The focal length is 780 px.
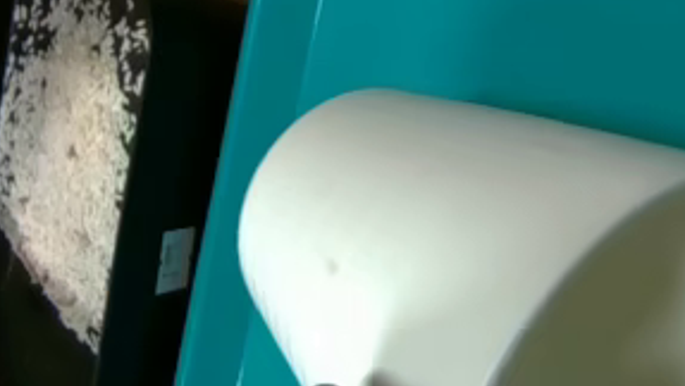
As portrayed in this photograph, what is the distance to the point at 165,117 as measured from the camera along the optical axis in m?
0.245

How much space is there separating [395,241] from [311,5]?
0.141 metres

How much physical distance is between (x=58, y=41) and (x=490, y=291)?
0.347 meters

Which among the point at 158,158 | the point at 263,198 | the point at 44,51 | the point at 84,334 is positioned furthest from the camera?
the point at 44,51

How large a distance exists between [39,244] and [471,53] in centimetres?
29.0

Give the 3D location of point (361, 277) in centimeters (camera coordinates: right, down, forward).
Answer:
(0.3, 1.2, 11.0)

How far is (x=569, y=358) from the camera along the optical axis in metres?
0.147

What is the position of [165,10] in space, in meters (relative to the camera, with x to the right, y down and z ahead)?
(-0.054, -0.057, 0.241)

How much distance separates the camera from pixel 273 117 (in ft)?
0.794

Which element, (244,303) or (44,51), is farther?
(44,51)

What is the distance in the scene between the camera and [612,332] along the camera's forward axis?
5.74 inches

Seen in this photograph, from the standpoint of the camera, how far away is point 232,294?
0.256 m

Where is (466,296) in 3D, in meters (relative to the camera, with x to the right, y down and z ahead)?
(0.015, 0.012, 0.092)

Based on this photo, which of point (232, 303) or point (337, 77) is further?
point (232, 303)

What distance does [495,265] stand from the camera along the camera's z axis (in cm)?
9.2

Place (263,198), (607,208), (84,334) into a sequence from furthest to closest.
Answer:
(84,334), (263,198), (607,208)

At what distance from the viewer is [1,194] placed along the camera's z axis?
46.3 centimetres

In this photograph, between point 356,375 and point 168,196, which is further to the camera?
point 168,196

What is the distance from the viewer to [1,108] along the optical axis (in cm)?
46.2

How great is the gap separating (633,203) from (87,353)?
318 millimetres

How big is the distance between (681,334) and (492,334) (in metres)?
0.071

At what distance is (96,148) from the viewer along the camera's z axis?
35.1cm
